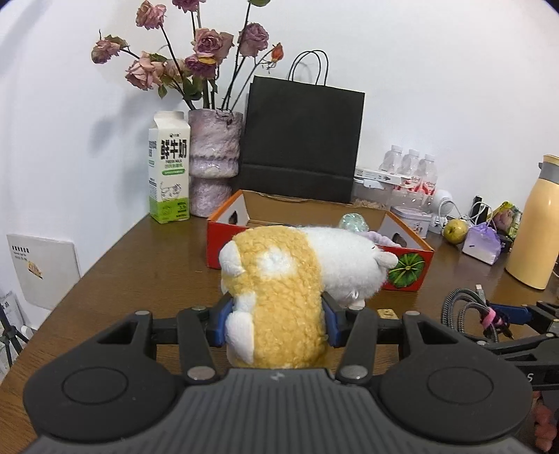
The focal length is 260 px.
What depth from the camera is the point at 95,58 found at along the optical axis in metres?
0.349

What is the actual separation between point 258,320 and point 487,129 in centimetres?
102.7

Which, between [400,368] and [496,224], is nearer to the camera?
[400,368]

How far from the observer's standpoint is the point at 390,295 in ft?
1.136

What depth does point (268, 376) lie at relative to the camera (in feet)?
0.191

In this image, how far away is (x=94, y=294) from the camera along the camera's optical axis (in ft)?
0.863

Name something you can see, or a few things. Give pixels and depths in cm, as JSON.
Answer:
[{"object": "red box", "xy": [407, 260], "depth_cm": 34.0}, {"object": "fleecy yellow-and-white plush toy", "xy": [280, 297], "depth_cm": 12.1}, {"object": "black bag", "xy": [300, 140], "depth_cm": 54.0}]

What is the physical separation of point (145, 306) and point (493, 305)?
0.391 m

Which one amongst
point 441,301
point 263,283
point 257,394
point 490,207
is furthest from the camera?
point 490,207

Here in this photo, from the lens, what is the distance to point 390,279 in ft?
1.157

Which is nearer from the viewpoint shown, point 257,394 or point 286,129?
point 257,394

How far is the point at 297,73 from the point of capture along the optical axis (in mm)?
585

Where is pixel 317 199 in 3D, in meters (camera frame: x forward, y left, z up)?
(0.583, -0.089, 0.075)

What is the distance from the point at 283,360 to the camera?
105 mm

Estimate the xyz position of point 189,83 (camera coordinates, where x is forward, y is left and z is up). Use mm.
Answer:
(468, 190, 318)

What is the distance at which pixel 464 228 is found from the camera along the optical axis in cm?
57.6

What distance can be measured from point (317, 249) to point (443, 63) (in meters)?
0.863

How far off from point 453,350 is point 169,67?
0.665 meters
